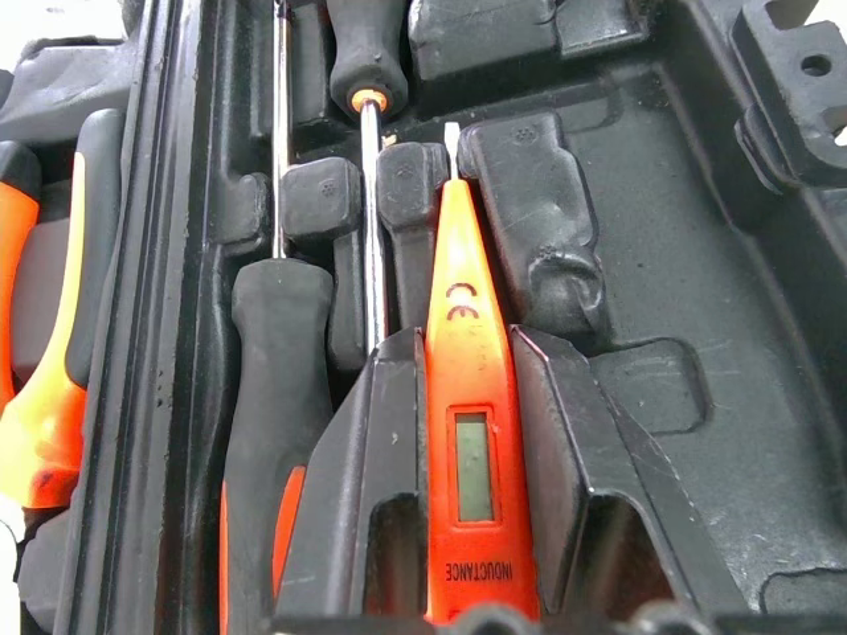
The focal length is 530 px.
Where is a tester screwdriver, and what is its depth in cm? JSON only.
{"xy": [466, 463], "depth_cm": 8.2}
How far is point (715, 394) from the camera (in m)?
0.101
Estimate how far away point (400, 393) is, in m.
0.078
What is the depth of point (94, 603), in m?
0.090
